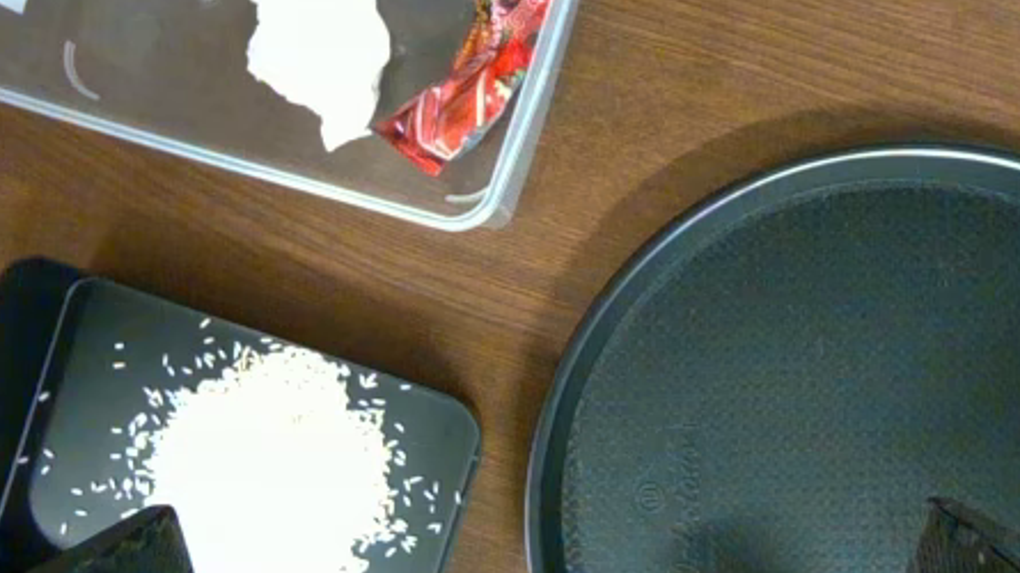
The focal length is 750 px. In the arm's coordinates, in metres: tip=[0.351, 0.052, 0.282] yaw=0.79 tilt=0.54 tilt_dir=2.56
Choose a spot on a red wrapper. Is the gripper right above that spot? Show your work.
Red wrapper: at (434, 129)
Going straight down, the gripper lands at: (621, 389)
Gap right in the picture ≈ -0.094 m
Gap up in the picture ≈ 0.131 m
Picture right, in the arm's axes = (cos(yaw), sin(yaw)) = (cos(0.79), sin(0.79)) = (0.704, 0.710)
Picture up, in the arm's axes = (-sin(yaw), cos(yaw)) = (-0.710, 0.704)
Move = gap right * picture right + gap up * picture up = -0.094 * (0.704, 0.710) + 0.131 * (-0.710, 0.704) = (-0.159, 0.025) m
Goal = tip + move = (0.351, 0.052) + (-0.159, 0.025) = (0.192, 0.077) m
Distance to move = sqrt((-0.159)^2 + 0.025^2) = 0.161 m
Lined up (within 0.02 m)? 0.161 >= 0.02, so no
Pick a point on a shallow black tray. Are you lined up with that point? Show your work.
Shallow black tray: at (842, 347)
Going straight down, the gripper lands at: (621, 389)
Gap right in the picture ≈ 0.110 m
Gap up in the picture ≈ 0.022 m
Picture right, in the arm's axes = (cos(yaw), sin(yaw)) = (cos(0.79), sin(0.79)) = (0.704, 0.710)
Picture up, in the arm's axes = (-sin(yaw), cos(yaw)) = (-0.710, 0.704)
Move = gap right * picture right + gap up * picture up = 0.110 * (0.704, 0.710) + 0.022 * (-0.710, 0.704) = (0.062, 0.094) m
Goal = tip + move = (0.351, 0.052) + (0.062, 0.094) = (0.413, 0.146) m
Distance to move = sqrt(0.062^2 + 0.094^2) = 0.113 m
Lined up (within 0.02 m)? 0.113 >= 0.02, so no
